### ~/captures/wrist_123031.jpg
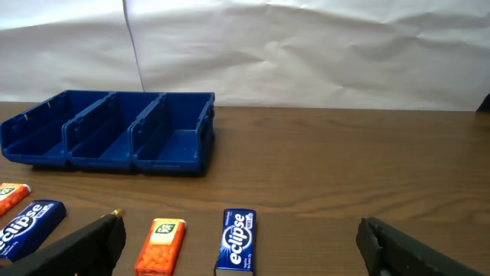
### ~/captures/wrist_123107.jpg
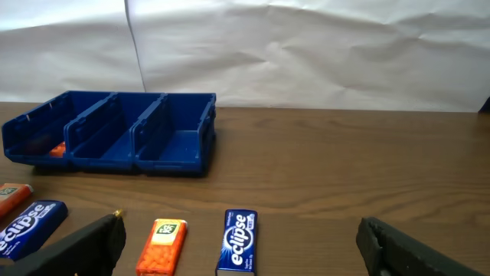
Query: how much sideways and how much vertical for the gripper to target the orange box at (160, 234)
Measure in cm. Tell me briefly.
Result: Just 9.4 cm to the left and 14.8 cm down.
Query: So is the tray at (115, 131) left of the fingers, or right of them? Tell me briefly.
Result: Left.
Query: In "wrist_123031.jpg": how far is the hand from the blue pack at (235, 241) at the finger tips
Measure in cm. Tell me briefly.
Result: Around 16.7 cm, I'd say.
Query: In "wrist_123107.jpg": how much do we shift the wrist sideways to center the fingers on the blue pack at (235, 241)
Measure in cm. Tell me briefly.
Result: 1.0 cm to the left, more or less.
